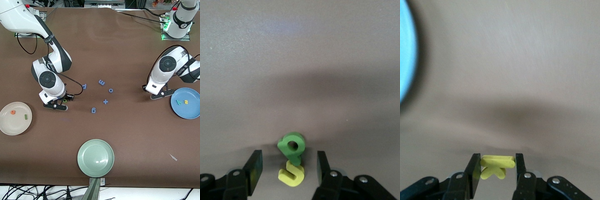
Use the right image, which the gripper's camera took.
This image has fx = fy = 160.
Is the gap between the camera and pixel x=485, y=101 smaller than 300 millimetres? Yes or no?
Yes.

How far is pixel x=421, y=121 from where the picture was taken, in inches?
Approximately 7.9 inches.

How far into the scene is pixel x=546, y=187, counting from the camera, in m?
Approximately 0.108 metres.

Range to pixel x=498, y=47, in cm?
Approximately 17.7 centimetres.

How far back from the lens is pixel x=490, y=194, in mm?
Approximately 206 millimetres.

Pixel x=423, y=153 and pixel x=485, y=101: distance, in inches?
Approximately 4.2 inches.

